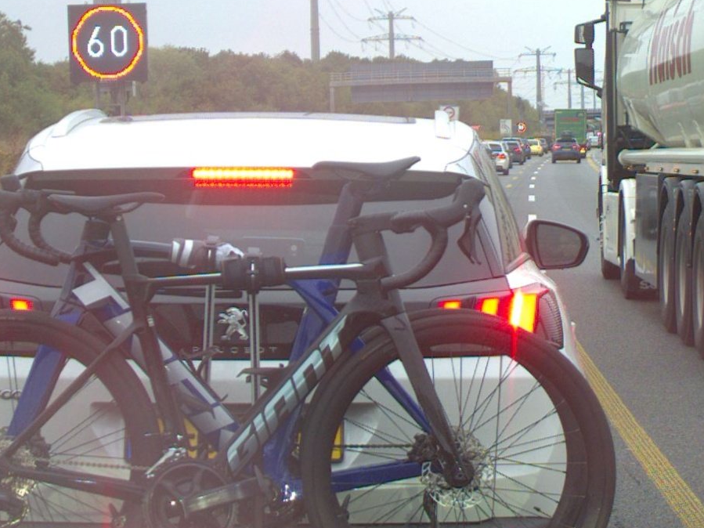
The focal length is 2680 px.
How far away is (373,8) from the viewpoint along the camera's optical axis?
5728 mm

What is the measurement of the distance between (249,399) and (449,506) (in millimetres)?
737

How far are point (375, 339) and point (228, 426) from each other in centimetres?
53

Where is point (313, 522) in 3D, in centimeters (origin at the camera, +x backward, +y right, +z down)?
(-598, -8, 57)

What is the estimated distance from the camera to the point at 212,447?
6305 millimetres

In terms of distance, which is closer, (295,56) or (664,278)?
(295,56)

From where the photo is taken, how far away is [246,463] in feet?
18.5

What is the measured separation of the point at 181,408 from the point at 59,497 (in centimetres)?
70

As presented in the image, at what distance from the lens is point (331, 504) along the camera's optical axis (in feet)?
19.1

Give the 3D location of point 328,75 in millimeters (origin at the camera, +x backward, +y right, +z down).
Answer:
(-5663, -49, -396)

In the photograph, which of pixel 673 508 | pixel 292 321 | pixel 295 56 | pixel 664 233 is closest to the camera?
pixel 295 56

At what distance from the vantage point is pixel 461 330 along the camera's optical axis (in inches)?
250

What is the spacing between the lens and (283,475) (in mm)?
6067

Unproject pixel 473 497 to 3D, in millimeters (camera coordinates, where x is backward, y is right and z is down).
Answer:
(-5825, 262, 503)

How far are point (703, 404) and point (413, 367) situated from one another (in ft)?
32.0

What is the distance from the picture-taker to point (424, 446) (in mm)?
6302

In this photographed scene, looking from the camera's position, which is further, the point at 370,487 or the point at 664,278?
the point at 664,278

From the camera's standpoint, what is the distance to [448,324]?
20.7 feet

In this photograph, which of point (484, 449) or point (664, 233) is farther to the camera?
point (664, 233)

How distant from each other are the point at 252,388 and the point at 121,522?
0.44 m

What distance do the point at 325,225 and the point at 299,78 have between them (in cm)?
50

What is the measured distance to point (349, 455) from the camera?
600 centimetres

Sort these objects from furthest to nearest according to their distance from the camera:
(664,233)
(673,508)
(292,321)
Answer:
1. (664,233)
2. (673,508)
3. (292,321)
